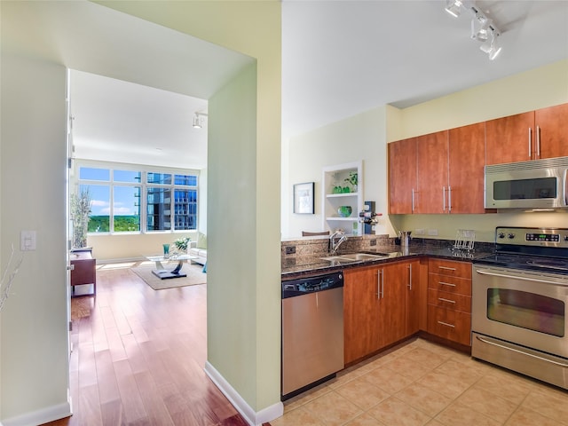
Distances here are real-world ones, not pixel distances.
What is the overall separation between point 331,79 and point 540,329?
9.66 feet

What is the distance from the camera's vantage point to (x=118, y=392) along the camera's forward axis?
2.19 metres

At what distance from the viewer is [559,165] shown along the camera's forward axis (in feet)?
7.98

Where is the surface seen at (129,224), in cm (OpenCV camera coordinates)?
(-444, 34, 833)

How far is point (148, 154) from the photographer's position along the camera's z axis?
704 cm

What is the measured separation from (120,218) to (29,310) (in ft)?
23.2

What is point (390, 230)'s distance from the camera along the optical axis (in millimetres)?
3844

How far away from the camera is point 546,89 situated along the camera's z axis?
111 inches

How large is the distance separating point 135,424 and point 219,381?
0.61 meters

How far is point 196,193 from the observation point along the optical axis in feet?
31.3

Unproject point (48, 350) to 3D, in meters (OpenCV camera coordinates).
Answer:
(-1.52, 0.88, 1.87)

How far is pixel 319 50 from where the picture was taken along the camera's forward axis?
2592 mm

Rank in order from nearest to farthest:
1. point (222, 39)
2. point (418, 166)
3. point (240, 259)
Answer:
point (222, 39)
point (240, 259)
point (418, 166)

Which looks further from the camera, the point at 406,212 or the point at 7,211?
the point at 406,212

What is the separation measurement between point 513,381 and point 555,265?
997mm

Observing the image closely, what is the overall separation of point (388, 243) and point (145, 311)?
3385mm

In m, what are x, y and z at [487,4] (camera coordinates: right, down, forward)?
(1.43, -1.46, 2.04)

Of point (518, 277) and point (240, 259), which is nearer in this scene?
point (240, 259)

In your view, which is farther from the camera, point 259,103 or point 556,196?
point 556,196

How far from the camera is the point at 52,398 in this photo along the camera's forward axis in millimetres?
1881

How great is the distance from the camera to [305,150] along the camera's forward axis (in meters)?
5.22

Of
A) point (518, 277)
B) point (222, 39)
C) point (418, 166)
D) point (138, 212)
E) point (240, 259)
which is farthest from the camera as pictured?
point (138, 212)

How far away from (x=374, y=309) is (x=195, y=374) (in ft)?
5.42
